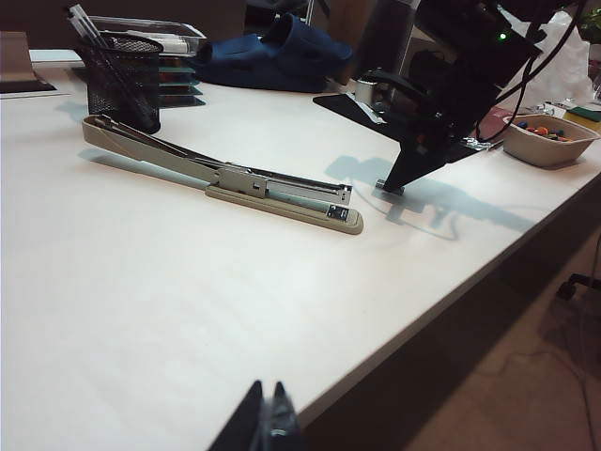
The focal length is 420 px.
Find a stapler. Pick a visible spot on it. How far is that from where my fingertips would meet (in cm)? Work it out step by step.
Where the fingertips would meet: pixel (266, 397), depth ≈ 9.5 cm
Stapler: pixel (301, 199), depth ≈ 43.0 cm
Forward = object depth − fingertip depth = 43.0 − 9.5 = 33.5 cm
Right of the fingertips ≈ 0.3 cm
Down from the fingertips ≈ -6.5 cm
Distance = √(forward² + right² + down²) = √(33.5² + 0.3² + (-6.5)²) = 34.1 cm
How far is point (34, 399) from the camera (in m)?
0.222
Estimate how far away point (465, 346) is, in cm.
133.3
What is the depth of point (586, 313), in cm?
159.6
